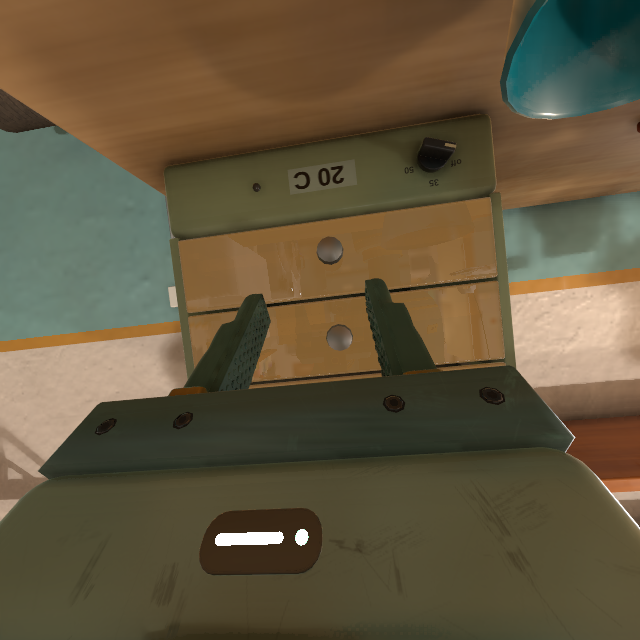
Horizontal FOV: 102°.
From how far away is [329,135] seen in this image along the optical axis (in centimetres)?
23.1

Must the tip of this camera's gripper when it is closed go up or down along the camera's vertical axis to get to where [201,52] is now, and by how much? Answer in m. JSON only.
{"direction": "up", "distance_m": 0.142}

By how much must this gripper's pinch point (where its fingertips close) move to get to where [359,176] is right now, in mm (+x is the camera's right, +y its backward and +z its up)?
(38, -77, 116)

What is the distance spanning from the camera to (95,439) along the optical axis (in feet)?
0.205

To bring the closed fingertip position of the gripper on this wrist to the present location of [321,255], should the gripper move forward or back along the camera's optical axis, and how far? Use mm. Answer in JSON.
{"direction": "forward", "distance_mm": 49}

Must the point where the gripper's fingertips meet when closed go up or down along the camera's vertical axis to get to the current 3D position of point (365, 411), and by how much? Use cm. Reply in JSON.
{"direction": "down", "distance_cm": 3.1}

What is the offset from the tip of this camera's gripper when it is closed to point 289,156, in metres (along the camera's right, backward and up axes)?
(-0.025, -0.081, 0.136)

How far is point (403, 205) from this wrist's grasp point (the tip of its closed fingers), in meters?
0.143

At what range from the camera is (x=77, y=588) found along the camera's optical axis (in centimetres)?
3.9

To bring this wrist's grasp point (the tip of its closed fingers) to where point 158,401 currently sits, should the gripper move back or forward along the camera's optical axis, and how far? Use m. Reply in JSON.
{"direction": "back", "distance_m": 0.082}

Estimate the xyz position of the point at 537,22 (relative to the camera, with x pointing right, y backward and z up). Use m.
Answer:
(0.095, -0.114, 0.130)

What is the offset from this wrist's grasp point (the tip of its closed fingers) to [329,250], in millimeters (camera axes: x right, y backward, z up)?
(10, -47, 42)

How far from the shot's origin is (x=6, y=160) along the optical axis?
576 millimetres

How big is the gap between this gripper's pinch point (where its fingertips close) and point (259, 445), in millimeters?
105

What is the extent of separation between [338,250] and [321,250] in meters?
0.013

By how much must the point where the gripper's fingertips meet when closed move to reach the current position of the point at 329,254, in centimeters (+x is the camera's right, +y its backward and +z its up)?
(1.0, -4.7, 3.9)

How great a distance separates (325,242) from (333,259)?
1.4 centimetres

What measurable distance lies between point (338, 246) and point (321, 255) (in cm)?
1.5

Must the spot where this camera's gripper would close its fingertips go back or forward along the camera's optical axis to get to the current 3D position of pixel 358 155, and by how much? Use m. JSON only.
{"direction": "forward", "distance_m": 0.076}

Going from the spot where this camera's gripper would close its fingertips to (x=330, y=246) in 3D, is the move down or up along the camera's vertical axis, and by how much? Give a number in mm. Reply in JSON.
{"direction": "up", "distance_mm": 45}
